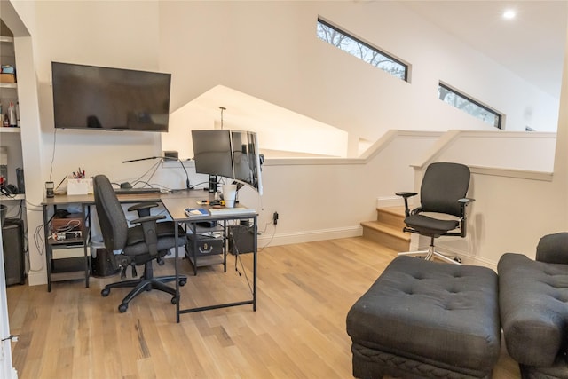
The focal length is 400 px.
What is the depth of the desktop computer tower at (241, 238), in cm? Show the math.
Edges: (240, 224), (240, 254)
Real span ≈ 30.8 cm
Apparent span = 254 - 224 = 30 px
Depth = focal length · real span / apparent span = 400 · 30.8 / 30 = 410.7 cm
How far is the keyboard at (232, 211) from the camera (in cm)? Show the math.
Edges: (210, 212), (255, 210)
Real span ≈ 33.1 cm
Apparent span = √((255 - 210)² + (212 - 210)²) = 45 px
Depth = focal length · real span / apparent span = 400 · 33.1 / 45 = 294.2 cm
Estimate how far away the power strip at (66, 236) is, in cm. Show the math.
Edges: (51, 237), (81, 234)
Real span ≈ 25.4 cm
Apparent span = √((81 - 51)² + (237 - 234)²) = 30 px
Depth = focal length · real span / apparent span = 400 · 25.4 / 30 = 338.7 cm
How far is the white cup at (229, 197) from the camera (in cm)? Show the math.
Edges: (229, 183), (230, 208)
Real span ≈ 18.7 cm
Apparent span = √((230 - 229)² + (208 - 183)²) = 25 px
Depth = focal length · real span / apparent span = 400 · 18.7 / 25 = 299.2 cm
